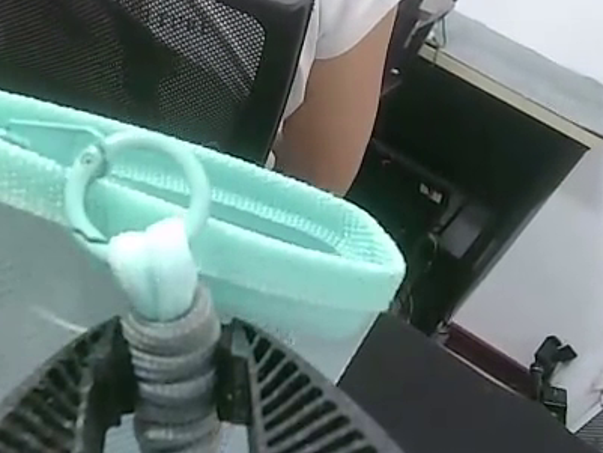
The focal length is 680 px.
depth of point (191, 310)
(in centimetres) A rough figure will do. About 12 centimetres.
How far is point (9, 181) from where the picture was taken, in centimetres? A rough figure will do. About 13 centimetres.
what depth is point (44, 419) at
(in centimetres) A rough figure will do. About 9 centimetres.
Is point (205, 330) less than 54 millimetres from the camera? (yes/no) No.
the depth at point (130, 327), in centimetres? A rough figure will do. About 12 centimetres.
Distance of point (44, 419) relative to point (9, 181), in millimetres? About 55 millimetres.
